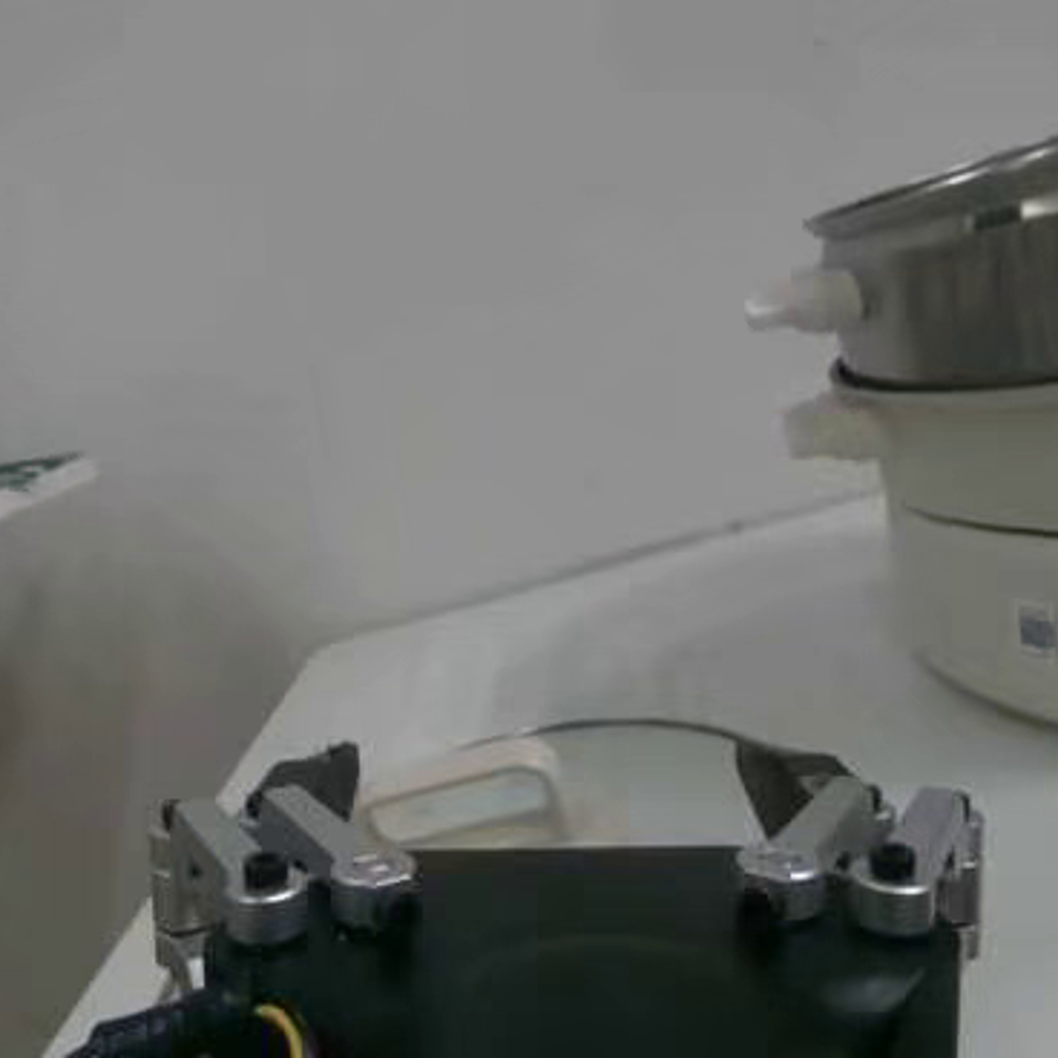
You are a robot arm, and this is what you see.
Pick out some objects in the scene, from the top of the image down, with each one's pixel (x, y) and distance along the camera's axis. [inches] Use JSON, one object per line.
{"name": "white plastic handle", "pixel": [823, 300], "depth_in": 15.6}
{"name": "white plastic handle", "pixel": [826, 424], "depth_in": 16.8}

